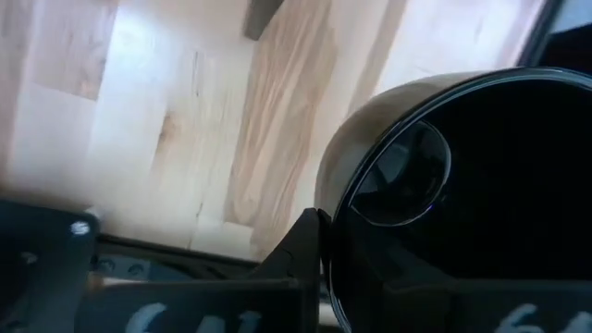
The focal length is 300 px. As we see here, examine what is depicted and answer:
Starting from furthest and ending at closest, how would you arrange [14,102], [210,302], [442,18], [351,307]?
[442,18] → [14,102] → [351,307] → [210,302]

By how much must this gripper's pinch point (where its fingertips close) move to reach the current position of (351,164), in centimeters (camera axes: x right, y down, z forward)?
(0.6, -2.1, -1.9)

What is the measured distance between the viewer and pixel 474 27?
0.877 feet

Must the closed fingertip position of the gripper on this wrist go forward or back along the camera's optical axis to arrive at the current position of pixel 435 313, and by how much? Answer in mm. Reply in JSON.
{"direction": "back", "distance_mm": 70}

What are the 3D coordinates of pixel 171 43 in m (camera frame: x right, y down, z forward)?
(-0.090, -0.089, 0.210)

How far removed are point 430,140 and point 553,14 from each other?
0.844ft

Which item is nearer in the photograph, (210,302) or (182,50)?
(210,302)

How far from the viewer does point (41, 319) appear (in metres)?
0.21

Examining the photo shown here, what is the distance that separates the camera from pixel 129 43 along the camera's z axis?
204 millimetres

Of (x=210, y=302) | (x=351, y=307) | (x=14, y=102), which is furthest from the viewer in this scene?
(x=14, y=102)

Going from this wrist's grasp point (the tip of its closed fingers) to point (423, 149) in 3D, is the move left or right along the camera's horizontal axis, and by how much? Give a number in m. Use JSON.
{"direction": "right", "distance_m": 0.055}

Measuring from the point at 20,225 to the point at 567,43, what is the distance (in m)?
0.49

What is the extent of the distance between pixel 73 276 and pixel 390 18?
31.0 cm

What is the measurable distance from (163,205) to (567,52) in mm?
411

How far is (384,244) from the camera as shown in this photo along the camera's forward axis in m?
0.07

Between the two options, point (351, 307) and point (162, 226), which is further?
point (162, 226)

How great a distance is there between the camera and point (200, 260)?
24.3cm

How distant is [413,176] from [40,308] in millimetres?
264

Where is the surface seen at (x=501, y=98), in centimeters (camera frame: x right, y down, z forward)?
(7.9, -2.8, 11.6)

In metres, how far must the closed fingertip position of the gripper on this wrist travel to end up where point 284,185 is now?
0.15

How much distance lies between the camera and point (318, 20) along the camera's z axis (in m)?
0.23

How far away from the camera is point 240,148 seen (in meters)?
0.24

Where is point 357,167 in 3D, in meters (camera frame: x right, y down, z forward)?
(0.016, -0.001, 0.084)

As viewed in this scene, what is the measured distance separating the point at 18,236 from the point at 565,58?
492 millimetres

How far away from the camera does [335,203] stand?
0.302ft

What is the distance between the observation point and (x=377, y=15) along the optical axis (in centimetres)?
24.3
